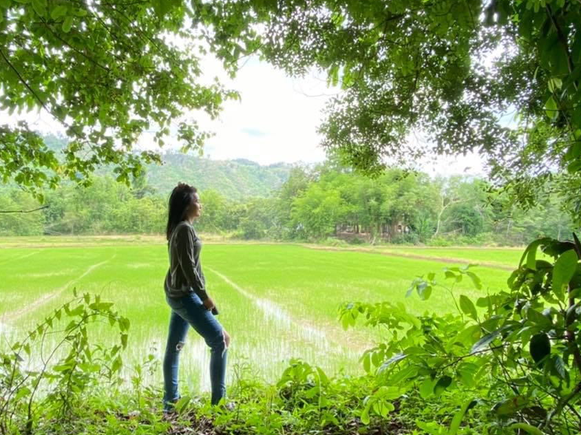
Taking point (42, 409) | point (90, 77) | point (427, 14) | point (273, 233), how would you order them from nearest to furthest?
point (427, 14), point (42, 409), point (90, 77), point (273, 233)

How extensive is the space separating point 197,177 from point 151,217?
89 centimetres

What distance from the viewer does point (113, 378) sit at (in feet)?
6.69

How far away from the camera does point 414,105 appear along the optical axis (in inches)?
134

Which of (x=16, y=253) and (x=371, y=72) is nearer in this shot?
(x=371, y=72)

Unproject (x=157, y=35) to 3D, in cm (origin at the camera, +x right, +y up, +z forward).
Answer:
(-98, 132, 261)

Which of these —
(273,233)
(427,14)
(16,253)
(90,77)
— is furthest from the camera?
(16,253)

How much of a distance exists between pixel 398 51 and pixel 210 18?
1.02 m

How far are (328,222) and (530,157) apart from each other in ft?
8.84

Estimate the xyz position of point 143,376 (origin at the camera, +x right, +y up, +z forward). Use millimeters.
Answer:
(-1022, -1081, 2514)

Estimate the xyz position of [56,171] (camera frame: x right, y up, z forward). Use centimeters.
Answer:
(-169, 33, 253)

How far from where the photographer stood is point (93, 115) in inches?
90.4

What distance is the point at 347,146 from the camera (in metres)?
3.74

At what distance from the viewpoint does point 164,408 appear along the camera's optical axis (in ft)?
6.99

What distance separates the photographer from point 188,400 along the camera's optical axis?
82.5 inches

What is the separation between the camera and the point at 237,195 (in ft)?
18.3

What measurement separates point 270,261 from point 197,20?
5.28 meters

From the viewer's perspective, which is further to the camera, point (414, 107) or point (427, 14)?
point (414, 107)

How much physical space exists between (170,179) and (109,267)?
2322 mm

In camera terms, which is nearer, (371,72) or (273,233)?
(371,72)

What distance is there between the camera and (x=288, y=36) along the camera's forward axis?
255cm

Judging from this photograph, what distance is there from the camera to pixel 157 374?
2.80 meters

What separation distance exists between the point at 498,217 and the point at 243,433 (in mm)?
3213
